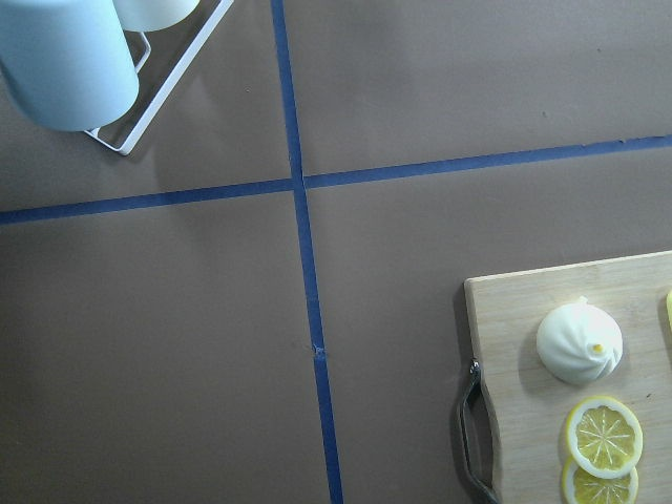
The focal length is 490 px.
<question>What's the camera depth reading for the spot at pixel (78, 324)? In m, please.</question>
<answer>0.379 meters</answer>
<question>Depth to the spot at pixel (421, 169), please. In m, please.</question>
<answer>0.394 meters</answer>
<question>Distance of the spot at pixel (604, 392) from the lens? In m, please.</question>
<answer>0.372 meters</answer>
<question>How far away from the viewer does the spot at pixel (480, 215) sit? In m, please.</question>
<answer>0.393 meters</answer>
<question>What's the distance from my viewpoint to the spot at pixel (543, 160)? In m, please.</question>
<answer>0.397 meters</answer>
